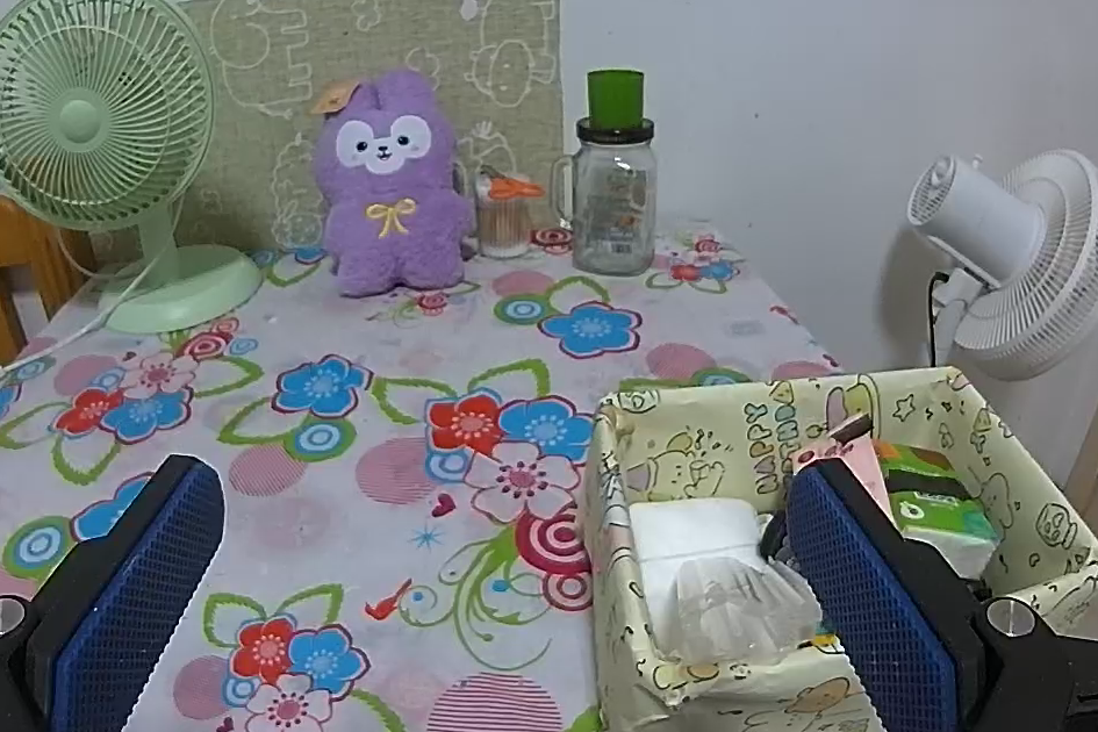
Which is it in the photo: is the green packet to the left or to the right of the cotton-swab jar?
right
If the cotton-swab jar is your reference, is the white tissue pack up or down in this image?
down
Is the purple plush toy too wide for the fingers, given they open to 6 cm? Answer yes or no.
yes
Pretend the robot grabs the white fan at (1021, 257) and brings it to the patterned green board at (380, 38). Does the gripper carry it left or right in the frame?
left
